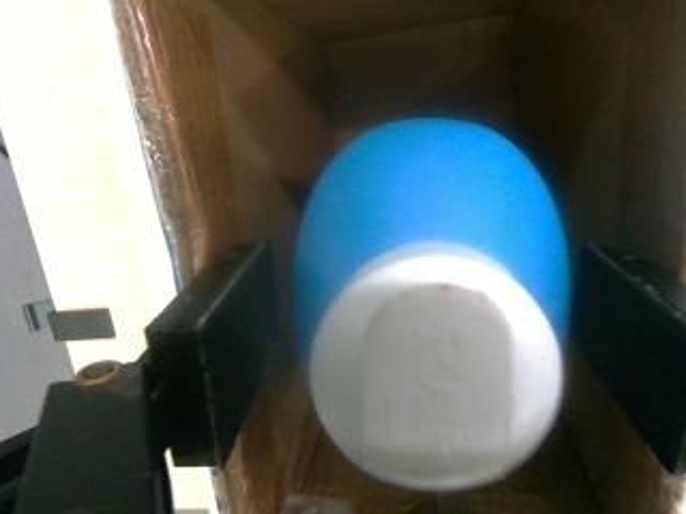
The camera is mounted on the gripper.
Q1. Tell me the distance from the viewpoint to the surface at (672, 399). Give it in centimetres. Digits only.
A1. 6

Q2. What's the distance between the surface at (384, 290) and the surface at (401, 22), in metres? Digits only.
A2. 0.18

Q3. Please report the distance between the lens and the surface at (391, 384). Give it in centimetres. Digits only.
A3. 6

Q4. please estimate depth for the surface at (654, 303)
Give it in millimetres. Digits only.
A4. 67

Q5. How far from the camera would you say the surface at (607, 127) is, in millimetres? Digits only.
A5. 107

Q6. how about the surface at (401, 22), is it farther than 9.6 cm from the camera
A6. yes

